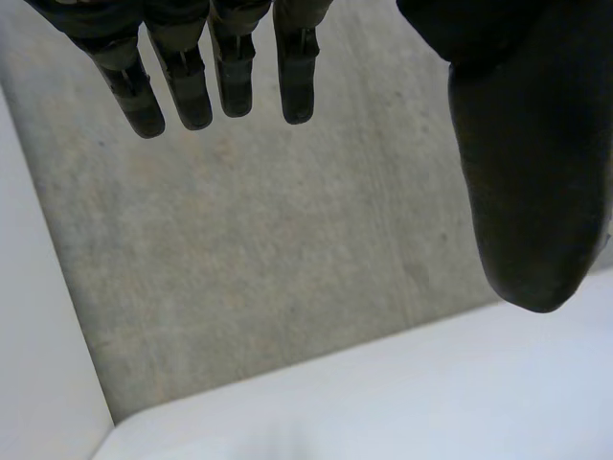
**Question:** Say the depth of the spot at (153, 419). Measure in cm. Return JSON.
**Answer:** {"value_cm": 62.5}

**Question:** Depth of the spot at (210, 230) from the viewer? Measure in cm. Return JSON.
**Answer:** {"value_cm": 66.1}

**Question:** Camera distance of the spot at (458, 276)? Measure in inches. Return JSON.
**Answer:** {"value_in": 28.0}

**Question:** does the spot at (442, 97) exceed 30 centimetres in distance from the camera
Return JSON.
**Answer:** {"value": true}

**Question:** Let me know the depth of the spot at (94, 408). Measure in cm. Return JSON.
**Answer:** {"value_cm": 61.0}

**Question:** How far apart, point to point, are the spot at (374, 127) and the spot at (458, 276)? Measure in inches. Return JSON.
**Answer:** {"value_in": 12.6}

